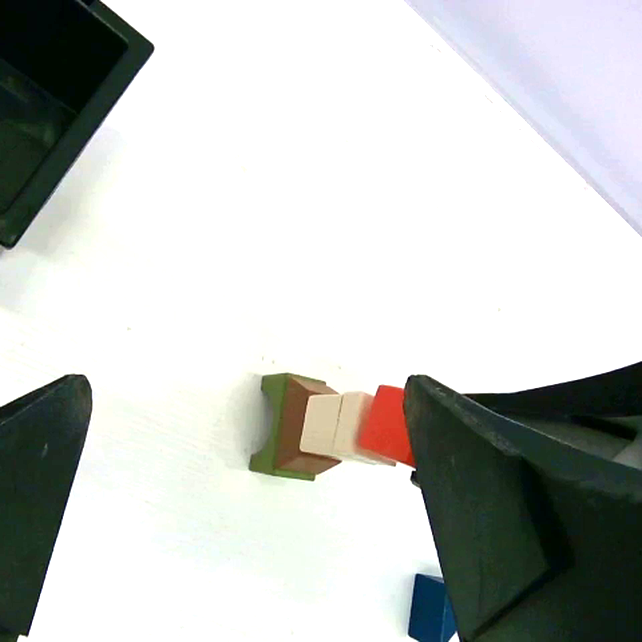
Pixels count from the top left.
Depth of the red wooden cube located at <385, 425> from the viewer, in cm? 22.1
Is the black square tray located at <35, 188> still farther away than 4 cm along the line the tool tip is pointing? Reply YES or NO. YES.
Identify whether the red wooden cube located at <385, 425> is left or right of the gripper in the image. right
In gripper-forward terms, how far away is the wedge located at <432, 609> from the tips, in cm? 0.8
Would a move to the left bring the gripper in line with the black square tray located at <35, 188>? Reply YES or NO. YES.
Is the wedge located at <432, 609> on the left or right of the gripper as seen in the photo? right
